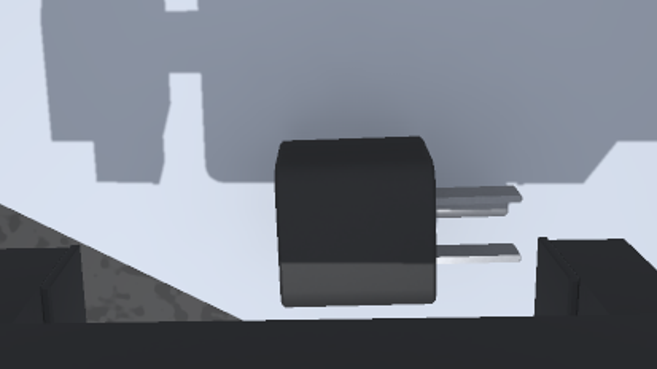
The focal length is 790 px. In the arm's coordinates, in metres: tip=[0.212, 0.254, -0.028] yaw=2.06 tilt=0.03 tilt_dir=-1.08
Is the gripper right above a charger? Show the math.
Charger: at (371, 221)
Where the gripper would land: (311, 247)
Error right in the image ≈ 0.012 m
Error up in the image ≈ 0.005 m
Image right, in the arm's axes = (cos(yaw), sin(yaw)) = (cos(2.06), sin(2.06)) = (-0.470, 0.883)
Image up, in the arm's axes = (-sin(yaw), cos(yaw)) = (-0.883, -0.470)
Move = error right * image right + error up * image up = 0.012 * (-0.470, 0.883) + 0.005 * (-0.883, -0.470) = (-0.010, 0.008) m
Target = tip + move = (0.212, 0.254) + (-0.010, 0.008) = (0.202, 0.262) m
Distance to move = sqrt((-0.010)^2 + 0.008^2) = 0.013 m
Lined up (within 0.02 m)? 0.013 < 0.02, so yes
